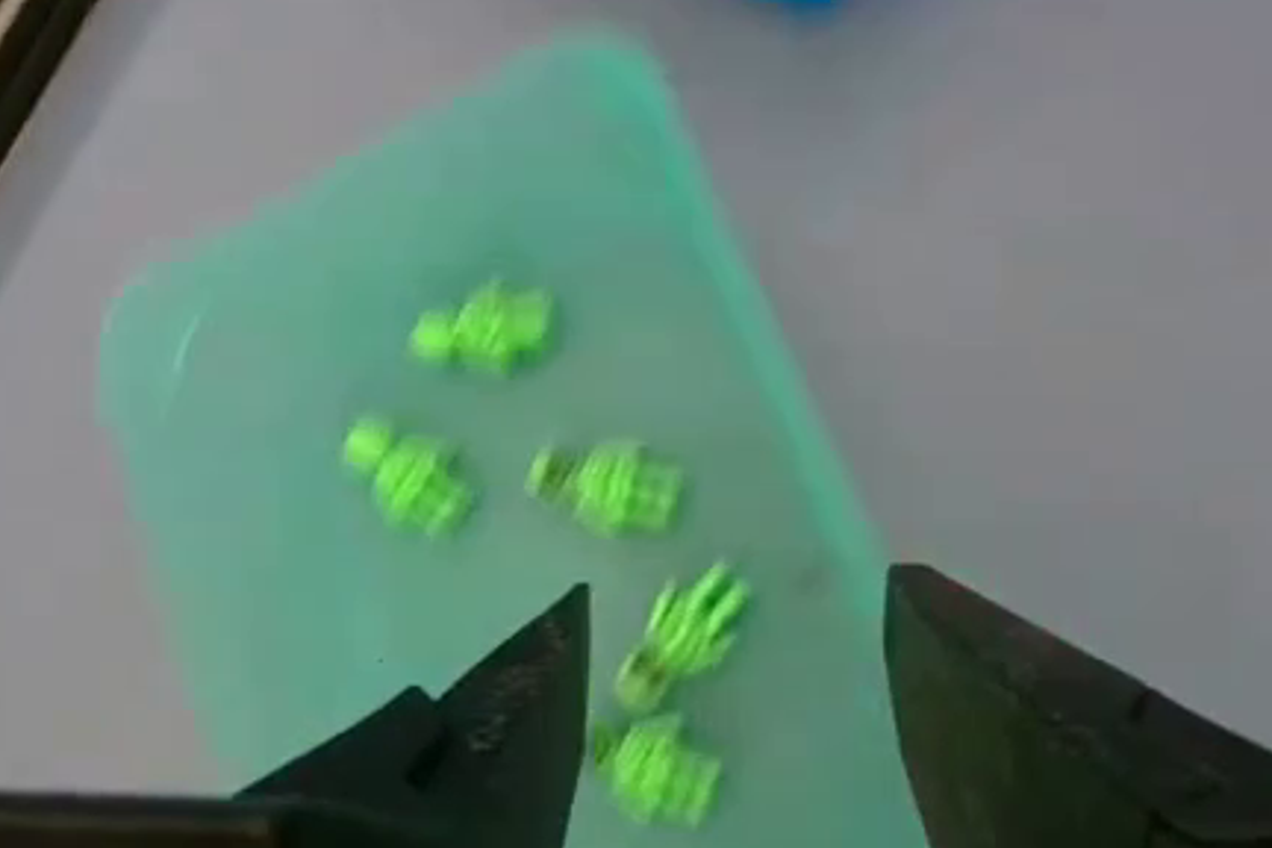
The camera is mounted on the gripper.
[request] Taking depth into account, what's the distance between the green tray seen at [537, 189] and the green skeleton seen at [425, 499]?
[reply] 8.5 centimetres
[request] Does the width of the green skeleton seen at [425, 499] exceed 1 centimetre?
[reply] yes
[request] Depth to the green tray seen at [537, 189], please.
[reply] 24.8 centimetres
[request] Estimate how far from the lens the green skeleton seen at [425, 499] is.
[reply] 24.1 centimetres
